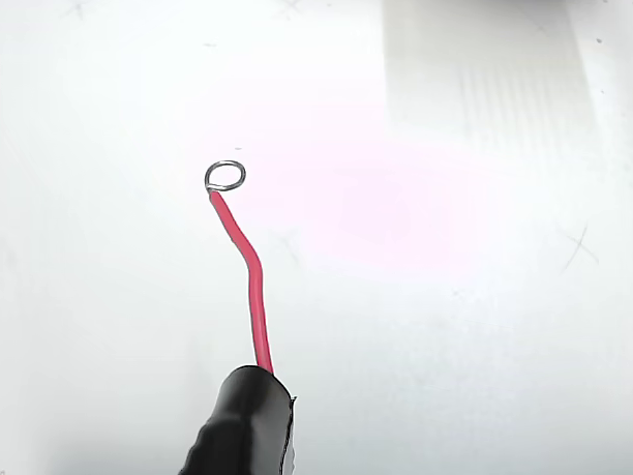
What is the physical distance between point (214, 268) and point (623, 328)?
0.151 m

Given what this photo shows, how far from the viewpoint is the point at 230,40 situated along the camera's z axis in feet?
0.996

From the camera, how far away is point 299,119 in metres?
0.283

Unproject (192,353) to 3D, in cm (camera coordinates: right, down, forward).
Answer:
(-4.3, 4.0, 24.2)

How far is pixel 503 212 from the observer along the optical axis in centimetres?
26.0

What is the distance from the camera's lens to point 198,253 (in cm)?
25.9

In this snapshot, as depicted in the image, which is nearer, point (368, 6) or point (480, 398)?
point (480, 398)

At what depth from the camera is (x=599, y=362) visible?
0.233 meters

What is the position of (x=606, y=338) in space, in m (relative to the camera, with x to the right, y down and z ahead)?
(0.104, 0.037, 0.236)

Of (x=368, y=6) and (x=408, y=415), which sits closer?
(x=408, y=415)

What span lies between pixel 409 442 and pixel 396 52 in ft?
0.536

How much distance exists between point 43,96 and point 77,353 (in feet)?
0.409

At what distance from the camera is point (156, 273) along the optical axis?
0.256 m

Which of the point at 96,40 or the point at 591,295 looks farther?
the point at 96,40

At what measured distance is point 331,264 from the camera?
0.255 metres

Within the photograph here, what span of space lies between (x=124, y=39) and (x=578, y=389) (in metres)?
0.245

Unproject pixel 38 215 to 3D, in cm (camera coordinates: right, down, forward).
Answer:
(-11.3, -0.9, 27.0)

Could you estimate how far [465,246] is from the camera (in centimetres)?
25.5

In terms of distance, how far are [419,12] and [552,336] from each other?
0.157m

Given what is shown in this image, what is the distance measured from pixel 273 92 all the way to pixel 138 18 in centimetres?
8.5

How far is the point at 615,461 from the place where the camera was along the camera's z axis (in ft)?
0.710
